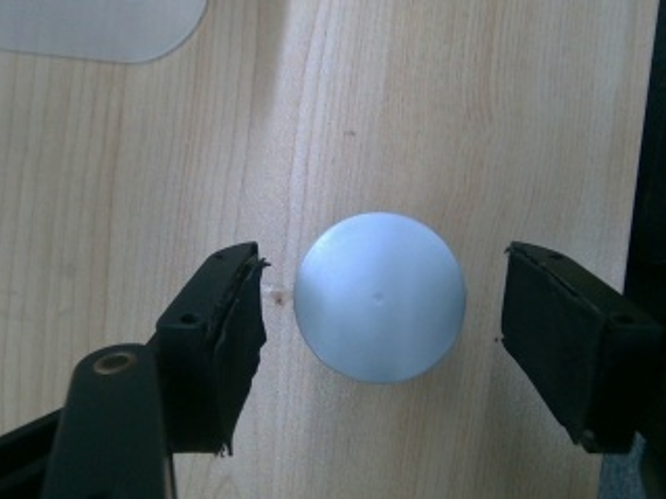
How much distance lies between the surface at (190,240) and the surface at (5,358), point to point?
Just about 8.6 cm.
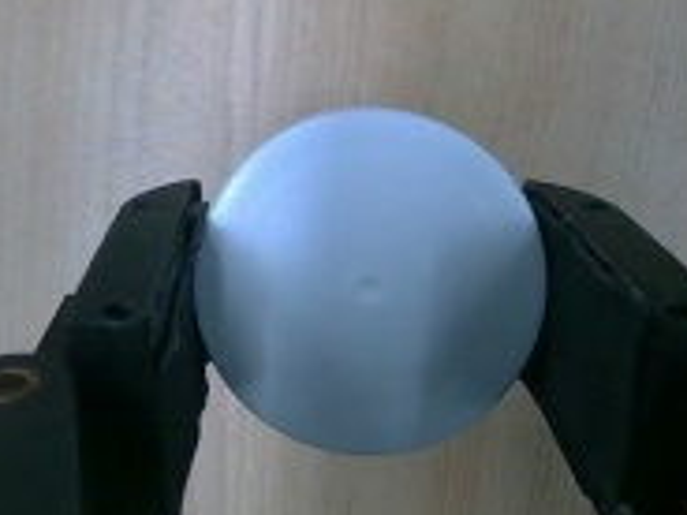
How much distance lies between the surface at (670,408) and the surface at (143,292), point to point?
Just about 5.0 cm.
